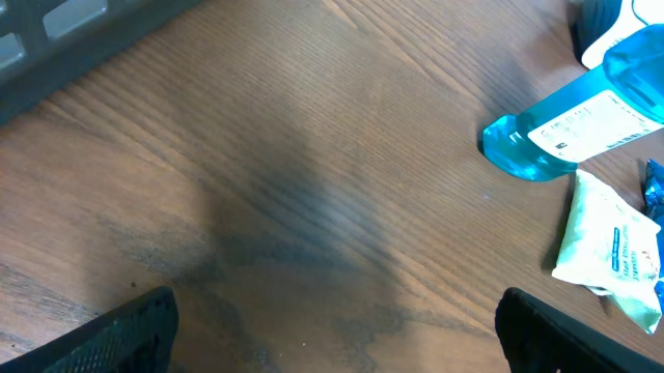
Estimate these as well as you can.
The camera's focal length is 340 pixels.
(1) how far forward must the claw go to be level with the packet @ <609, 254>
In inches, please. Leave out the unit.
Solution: 5.1
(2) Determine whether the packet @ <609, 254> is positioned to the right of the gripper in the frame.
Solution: yes
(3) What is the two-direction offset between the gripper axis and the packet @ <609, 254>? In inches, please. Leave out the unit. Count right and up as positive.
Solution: [8.0, -3.2]
